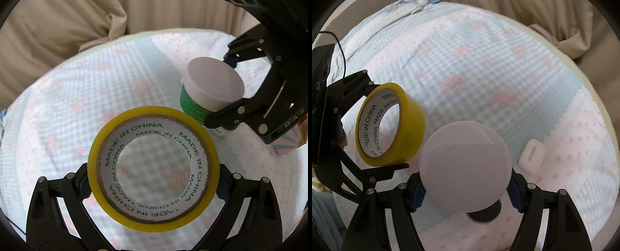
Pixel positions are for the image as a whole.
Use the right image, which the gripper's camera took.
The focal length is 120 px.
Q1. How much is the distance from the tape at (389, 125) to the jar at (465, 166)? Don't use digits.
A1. Nine inches.

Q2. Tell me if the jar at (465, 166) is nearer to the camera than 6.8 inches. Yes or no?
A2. Yes.

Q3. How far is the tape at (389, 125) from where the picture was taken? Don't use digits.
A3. Nine inches.

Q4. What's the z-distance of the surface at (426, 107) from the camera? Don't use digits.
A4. Nine inches.

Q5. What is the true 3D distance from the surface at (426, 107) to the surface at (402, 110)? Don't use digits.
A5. Five inches.

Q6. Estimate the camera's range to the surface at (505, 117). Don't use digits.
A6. Eight inches.

